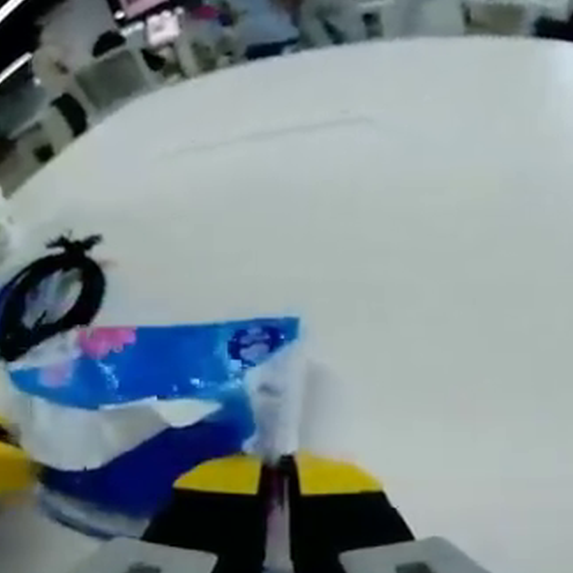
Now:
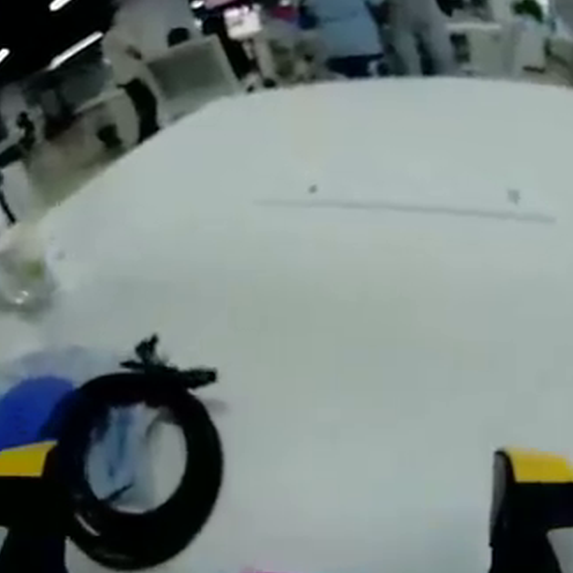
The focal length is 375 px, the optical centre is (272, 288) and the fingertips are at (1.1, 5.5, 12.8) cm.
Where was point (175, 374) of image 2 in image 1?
[78, 245]
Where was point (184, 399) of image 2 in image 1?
[84, 260]
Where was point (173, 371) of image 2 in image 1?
[78, 244]
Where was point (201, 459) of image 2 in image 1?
[91, 287]
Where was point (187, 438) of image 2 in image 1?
[84, 278]
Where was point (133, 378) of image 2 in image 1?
[54, 257]
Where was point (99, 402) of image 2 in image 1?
[33, 277]
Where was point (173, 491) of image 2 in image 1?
[73, 308]
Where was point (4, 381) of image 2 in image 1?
out of view
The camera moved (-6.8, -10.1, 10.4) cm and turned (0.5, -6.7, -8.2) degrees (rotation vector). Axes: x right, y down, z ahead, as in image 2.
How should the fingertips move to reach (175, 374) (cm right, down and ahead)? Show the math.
In image 1: (78, 245)
Lens distortion: too large to triangulate
Depth ~ 19.7 cm
Right of the camera ~ -5.3 cm
Down from the camera ~ 4.7 cm
From the fingertips = (right, down, depth) - fingertips = (-5.3, 4.7, 19.7) - (1.1, 5.5, 12.8) = (-6.4, -0.8, 6.9) cm
Between the fingers? no
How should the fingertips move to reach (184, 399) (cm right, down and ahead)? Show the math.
In image 1: (84, 260)
Lens distortion: too large to triangulate
Depth ~ 19.3 cm
Right of the camera ~ -4.8 cm
Down from the camera ~ 6.0 cm
From the fingertips = (right, down, depth) - fingertips = (-4.8, 6.0, 19.3) - (1.1, 5.5, 12.8) = (-5.9, 0.5, 6.5) cm
Between the fingers? no
